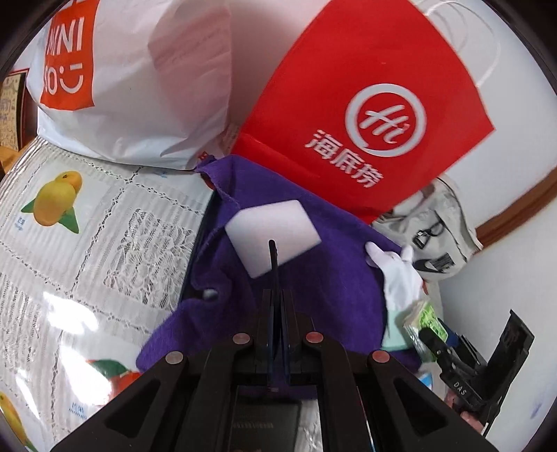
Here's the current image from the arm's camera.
Prompt: Left or right: which way does the red paper bag near column 372, row 105 travel to reach the white plastic shopping bag near column 151, row 82 in this shot?
Response: Left.

Prompt: Relative to the white plastic shopping bag near column 151, row 82, is the red paper bag near column 372, row 105 farther from or closer to the camera?
Response: Farther.

Prompt: Is the width of the white sponge block near column 285, row 223 shorter than 9.8 cm? Yes or no?
Response: Yes.

